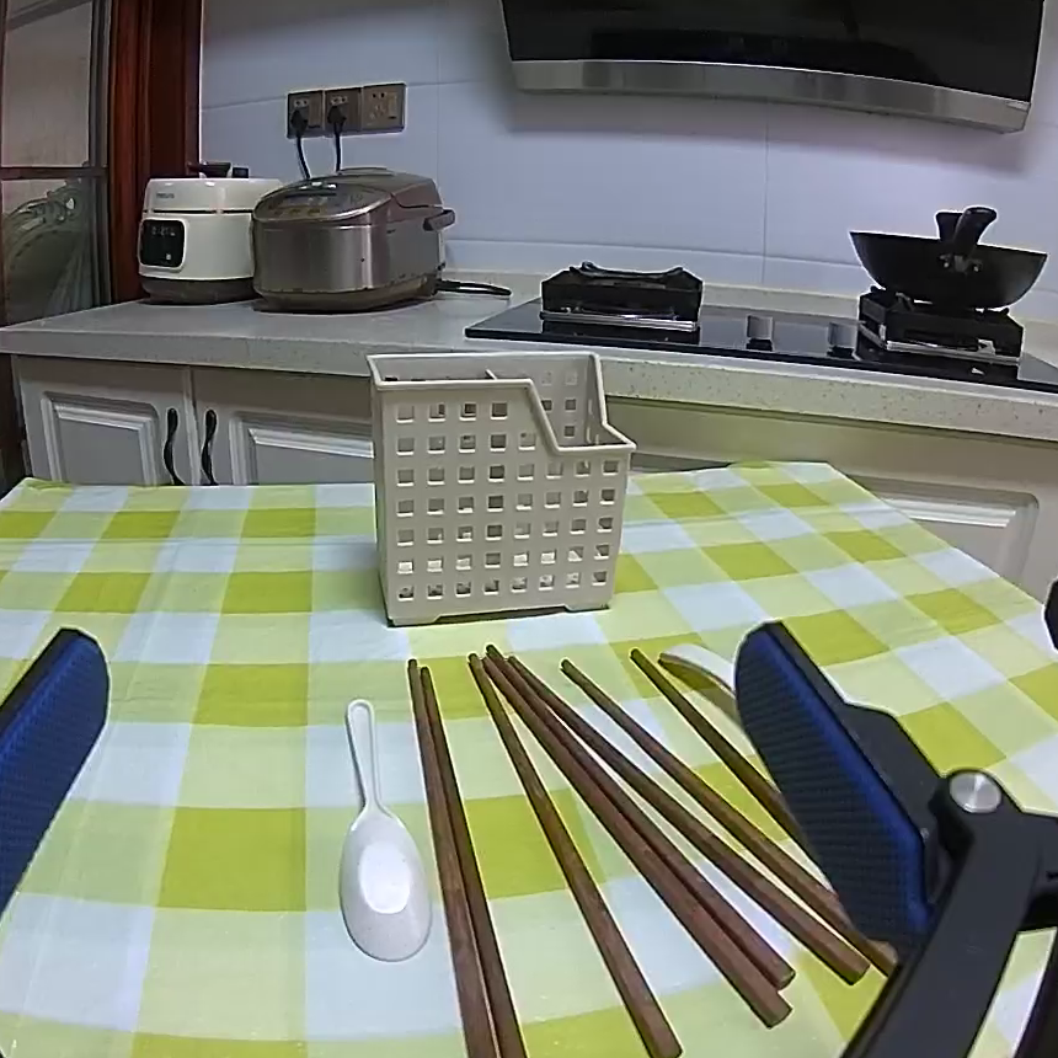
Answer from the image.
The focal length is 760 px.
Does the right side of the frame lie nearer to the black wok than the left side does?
Yes
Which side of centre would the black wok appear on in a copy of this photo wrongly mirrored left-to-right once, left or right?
Left
